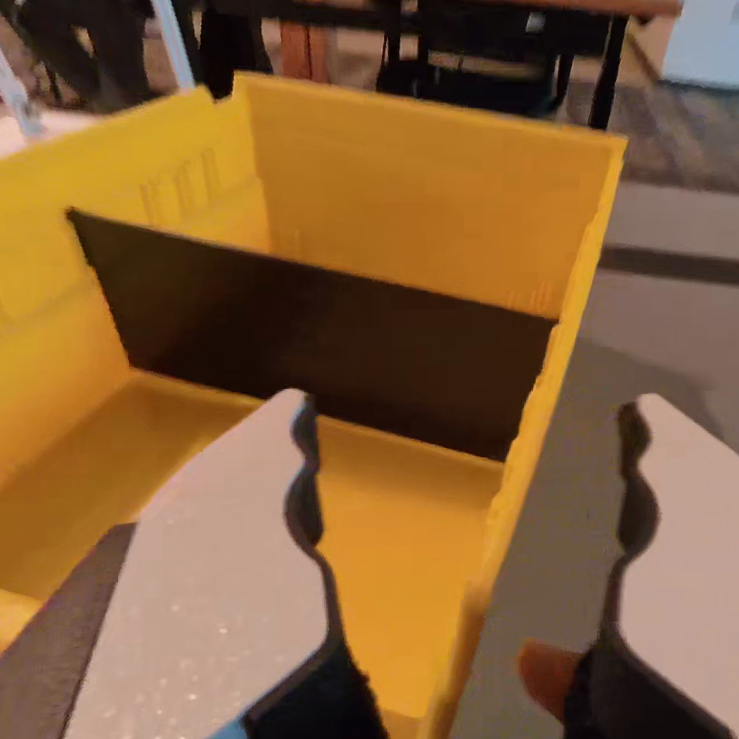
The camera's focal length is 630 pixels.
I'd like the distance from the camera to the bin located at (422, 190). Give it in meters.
0.341m

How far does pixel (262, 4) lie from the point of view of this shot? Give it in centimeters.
168.7cm

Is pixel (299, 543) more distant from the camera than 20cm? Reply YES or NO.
NO

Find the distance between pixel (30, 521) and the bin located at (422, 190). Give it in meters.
0.233m

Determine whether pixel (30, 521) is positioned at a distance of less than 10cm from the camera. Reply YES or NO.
NO

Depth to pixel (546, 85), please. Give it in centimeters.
183.4cm

